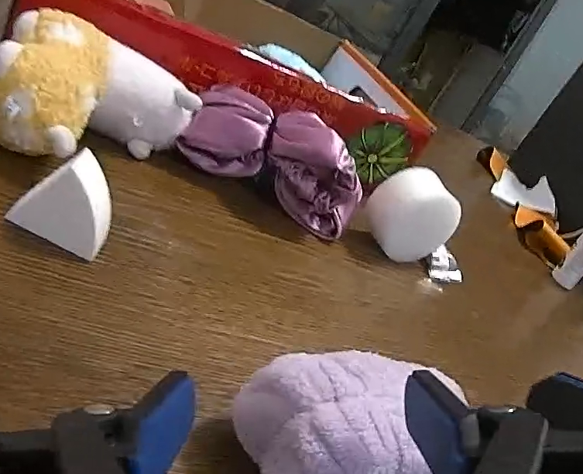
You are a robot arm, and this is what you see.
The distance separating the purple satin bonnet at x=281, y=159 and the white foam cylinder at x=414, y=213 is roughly 93 millimeters.
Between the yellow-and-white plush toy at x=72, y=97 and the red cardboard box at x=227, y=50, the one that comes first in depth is the yellow-and-white plush toy.
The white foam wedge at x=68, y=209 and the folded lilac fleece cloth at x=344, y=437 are 143 millimeters apart.
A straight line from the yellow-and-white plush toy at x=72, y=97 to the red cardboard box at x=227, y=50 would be 138 millimeters long.
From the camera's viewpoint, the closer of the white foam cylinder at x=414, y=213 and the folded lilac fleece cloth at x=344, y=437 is the folded lilac fleece cloth.
